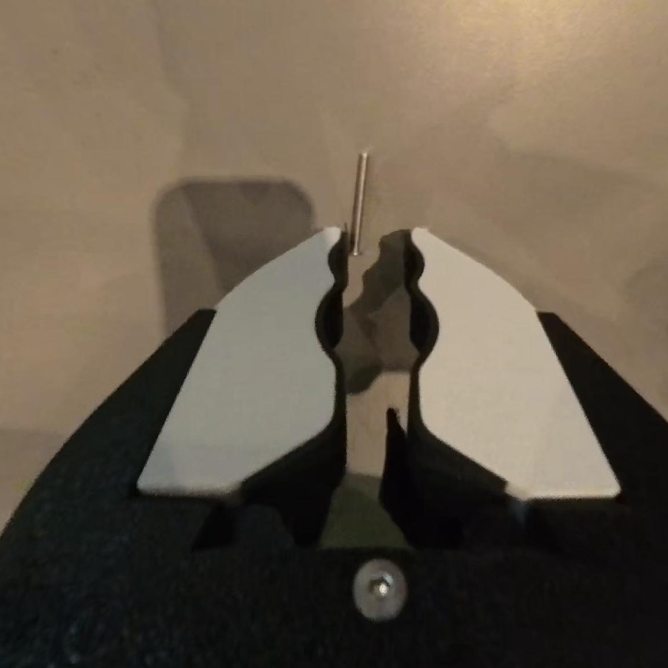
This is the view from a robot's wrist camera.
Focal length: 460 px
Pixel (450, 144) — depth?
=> Close to 0.127 meters.
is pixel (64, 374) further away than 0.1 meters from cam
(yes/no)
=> yes
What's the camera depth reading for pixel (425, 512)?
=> 0.196 meters.
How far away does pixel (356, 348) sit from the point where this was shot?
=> About 0.165 meters.
